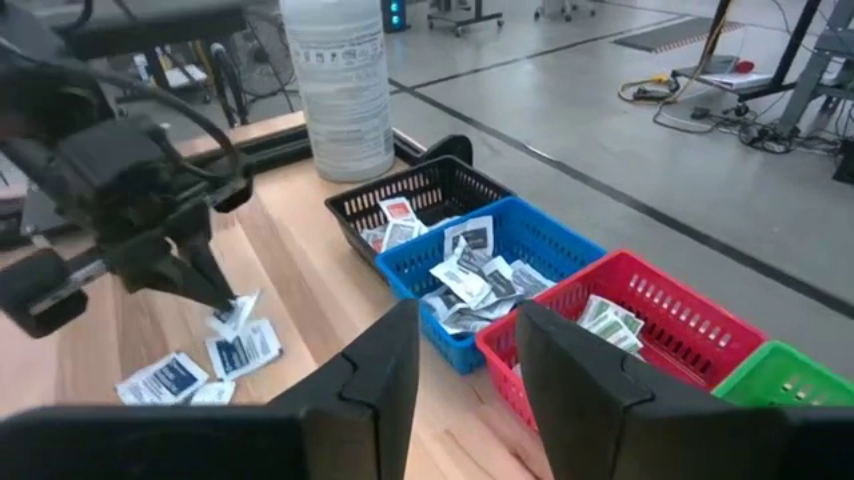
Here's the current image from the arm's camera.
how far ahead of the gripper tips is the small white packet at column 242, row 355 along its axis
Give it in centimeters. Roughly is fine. Approx. 20 centimeters.
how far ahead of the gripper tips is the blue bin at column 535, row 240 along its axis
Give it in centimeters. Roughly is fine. Approx. 27 centimeters.
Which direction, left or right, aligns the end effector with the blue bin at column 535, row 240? Right.
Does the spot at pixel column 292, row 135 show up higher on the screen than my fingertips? Yes.
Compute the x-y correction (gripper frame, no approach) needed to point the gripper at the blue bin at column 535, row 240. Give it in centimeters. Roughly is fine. Right 9 centimeters, down 8 centimeters.
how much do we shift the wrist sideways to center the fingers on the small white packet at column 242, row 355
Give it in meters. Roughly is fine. Left 0.16 meters.
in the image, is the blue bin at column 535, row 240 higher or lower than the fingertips Higher.
